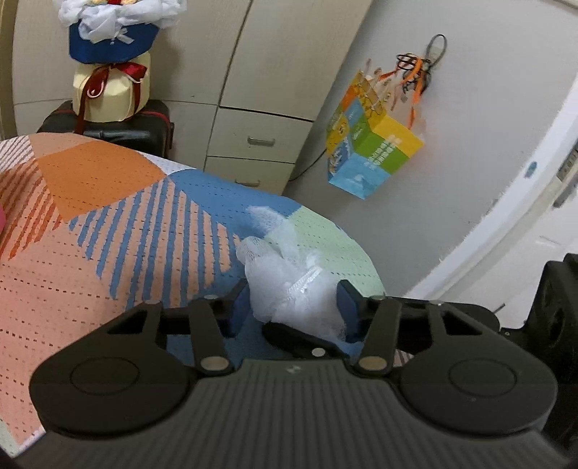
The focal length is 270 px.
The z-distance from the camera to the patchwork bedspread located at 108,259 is 0.16 m.
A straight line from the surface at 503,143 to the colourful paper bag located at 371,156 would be 0.26 m long.
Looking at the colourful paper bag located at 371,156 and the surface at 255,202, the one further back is the colourful paper bag located at 371,156.
